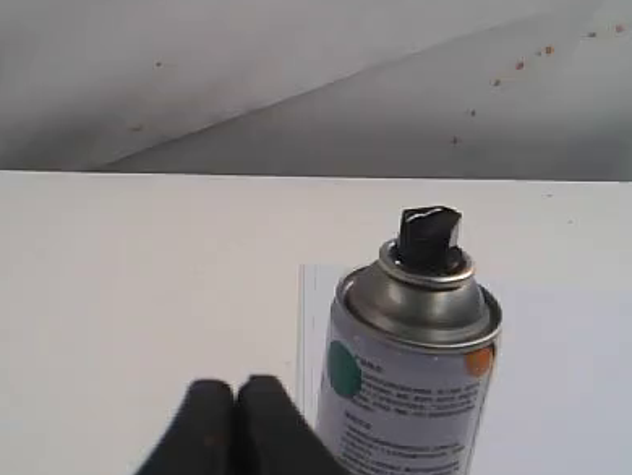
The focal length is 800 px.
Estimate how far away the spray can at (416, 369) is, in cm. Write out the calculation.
Real span ≈ 5.7 cm
Endpoints: (326, 348), (488, 387)
Span in the image = √((488 − 326)² + (387 − 348)²) = 167 px
Depth = focal length × real span / span in the image = 800 × 5.7 / 167 = 27.3 cm
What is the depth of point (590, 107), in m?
0.820
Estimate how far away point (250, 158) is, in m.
0.823
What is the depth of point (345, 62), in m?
0.773
